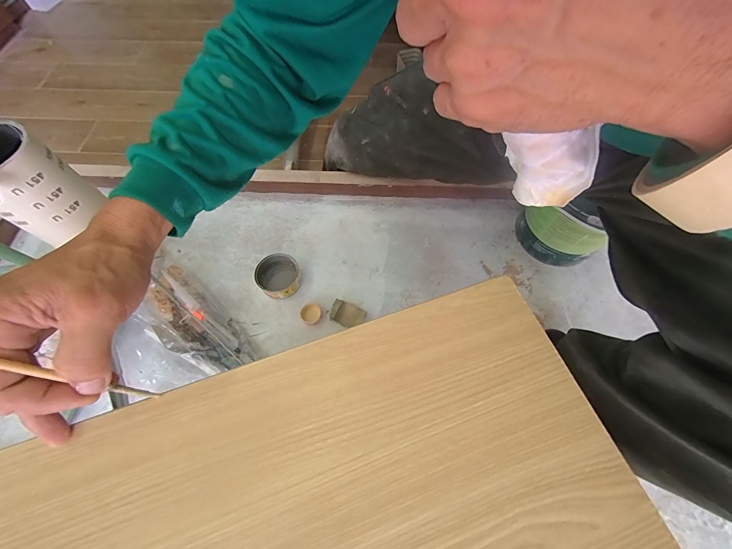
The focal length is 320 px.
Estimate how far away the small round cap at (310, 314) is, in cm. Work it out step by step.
Edge pixels: (299, 314), (322, 314)
Real size ≈ 4.4 cm
Size in pixels = 322 − 299 = 23 px
Distance from the camera = focal length × real size ÷ size in pixels = 320 × 4.4 ÷ 23 = 61.2 cm
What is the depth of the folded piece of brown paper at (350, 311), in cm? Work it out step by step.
Edge pixels: (332, 305), (362, 322)
Real size ≈ 6.8 cm
Size in pixels = √((362 − 332)² + (322 − 305)²) = 34 px
Distance from the camera = focal length × real size ÷ size in pixels = 320 × 6.8 ÷ 34 = 64.0 cm
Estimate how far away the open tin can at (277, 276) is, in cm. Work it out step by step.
Edge pixels: (253, 276), (301, 276)
Real size ≈ 9.6 cm
Size in pixels = 301 − 253 = 48 px
Distance from the camera = focal length × real size ÷ size in pixels = 320 × 9.6 ÷ 48 = 64.0 cm
